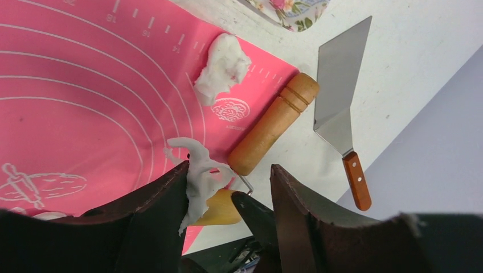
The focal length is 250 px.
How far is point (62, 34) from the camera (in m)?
0.120
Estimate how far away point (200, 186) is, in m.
0.141
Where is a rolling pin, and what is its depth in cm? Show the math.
Pixel: (299, 93)
Endpoints: (262, 115), (283, 133)
Apparent size = sqrt((283 - 262)^2 + (133 - 115)^2) = 28 px
Physical size ≈ 2.6 cm
Distance = focal length * physical size / apparent size = 250 * 2.6 / 28 = 23.2 cm
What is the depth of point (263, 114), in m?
0.252
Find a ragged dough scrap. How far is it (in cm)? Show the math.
Pixel: (224, 73)
Endpoints: (210, 105), (237, 38)
Apparent size = sqrt((237 - 210)^2 + (105 - 38)^2) = 72 px
Physical size ≈ 5.1 cm
Distance = focal length * physical size / apparent size = 250 * 5.1 / 72 = 17.7 cm
